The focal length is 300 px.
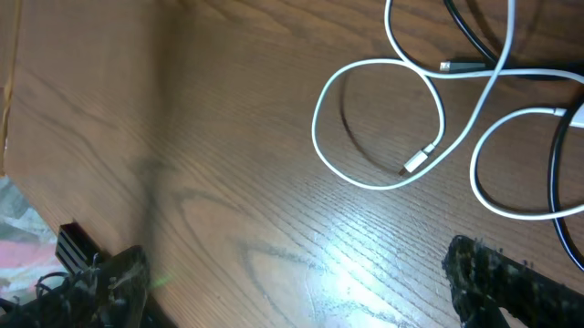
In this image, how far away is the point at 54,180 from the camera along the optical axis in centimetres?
55.4

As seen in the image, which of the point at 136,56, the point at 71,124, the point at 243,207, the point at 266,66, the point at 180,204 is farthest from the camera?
the point at 71,124

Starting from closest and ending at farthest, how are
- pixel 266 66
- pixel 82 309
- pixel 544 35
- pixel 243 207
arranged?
pixel 82 309
pixel 544 35
pixel 266 66
pixel 243 207

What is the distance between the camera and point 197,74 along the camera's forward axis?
338mm

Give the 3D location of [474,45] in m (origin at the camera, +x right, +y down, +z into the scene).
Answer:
(0.116, -0.074, 0.184)

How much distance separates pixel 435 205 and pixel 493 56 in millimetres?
104

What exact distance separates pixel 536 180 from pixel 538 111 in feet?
0.141

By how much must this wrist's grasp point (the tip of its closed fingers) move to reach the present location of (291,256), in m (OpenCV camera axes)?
(0.002, 0.054, 0.186)

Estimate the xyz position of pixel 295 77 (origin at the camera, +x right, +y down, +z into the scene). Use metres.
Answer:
(0.005, -0.078, 0.272)

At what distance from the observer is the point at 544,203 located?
0.596 ft

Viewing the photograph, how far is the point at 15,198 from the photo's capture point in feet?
2.497

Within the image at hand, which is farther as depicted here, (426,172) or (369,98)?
(369,98)

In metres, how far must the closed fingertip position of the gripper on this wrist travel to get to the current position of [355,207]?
0.161

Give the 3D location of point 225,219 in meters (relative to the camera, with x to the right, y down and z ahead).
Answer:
(-0.069, 0.062, 0.323)

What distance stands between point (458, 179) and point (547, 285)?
0.155 meters

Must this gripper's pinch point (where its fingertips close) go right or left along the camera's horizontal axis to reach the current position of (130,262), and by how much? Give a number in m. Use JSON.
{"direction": "left", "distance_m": 0.046}

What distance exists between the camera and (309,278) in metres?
0.271

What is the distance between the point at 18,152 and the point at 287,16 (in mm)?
710

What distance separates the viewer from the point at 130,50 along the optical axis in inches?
16.05

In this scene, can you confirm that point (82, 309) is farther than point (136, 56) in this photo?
No

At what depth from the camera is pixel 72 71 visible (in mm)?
498

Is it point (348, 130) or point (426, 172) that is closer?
point (426, 172)

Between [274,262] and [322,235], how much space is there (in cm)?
6.3

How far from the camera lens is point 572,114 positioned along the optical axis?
16.7cm

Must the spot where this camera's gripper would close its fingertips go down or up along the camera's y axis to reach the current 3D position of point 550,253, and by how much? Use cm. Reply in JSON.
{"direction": "down", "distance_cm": 2.1}

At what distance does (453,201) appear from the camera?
0.208 meters

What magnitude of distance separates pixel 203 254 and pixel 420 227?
0.242 metres
